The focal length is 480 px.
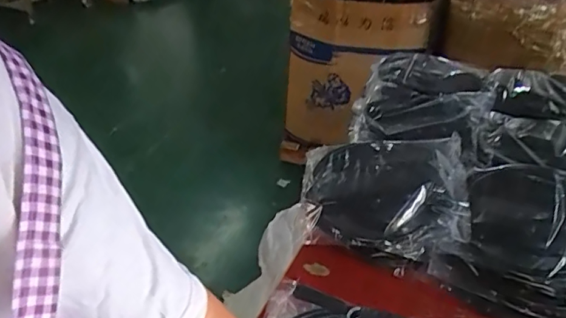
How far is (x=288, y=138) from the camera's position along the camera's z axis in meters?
2.39

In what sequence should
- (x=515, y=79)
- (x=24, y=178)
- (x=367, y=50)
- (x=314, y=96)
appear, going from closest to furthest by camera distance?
(x=24, y=178) < (x=515, y=79) < (x=367, y=50) < (x=314, y=96)

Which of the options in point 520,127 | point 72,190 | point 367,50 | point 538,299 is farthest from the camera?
point 367,50

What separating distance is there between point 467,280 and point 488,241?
7.1 centimetres

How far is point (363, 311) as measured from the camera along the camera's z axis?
680mm

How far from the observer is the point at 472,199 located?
0.83m

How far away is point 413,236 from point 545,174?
31.2 cm

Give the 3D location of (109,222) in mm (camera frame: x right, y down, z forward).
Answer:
(-103, 37, 286)

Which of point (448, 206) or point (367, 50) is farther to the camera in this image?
point (367, 50)

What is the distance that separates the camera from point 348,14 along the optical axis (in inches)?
73.51

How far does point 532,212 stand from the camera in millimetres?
820

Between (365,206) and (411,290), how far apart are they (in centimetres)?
15.4

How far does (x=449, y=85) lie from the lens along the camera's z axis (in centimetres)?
130.8

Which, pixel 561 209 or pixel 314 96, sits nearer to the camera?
pixel 561 209

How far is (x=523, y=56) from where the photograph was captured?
6.618 ft

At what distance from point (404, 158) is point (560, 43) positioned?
1.63 metres

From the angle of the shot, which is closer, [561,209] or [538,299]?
[538,299]

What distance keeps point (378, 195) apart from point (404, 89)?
438mm

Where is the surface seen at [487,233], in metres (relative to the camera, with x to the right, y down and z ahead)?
(0.328, 0.119, 0.776)

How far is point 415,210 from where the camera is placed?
802 millimetres

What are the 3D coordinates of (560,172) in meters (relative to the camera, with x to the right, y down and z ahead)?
(0.501, 0.024, 0.874)

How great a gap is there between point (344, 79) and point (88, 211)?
1809mm

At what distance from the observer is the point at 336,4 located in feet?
6.27
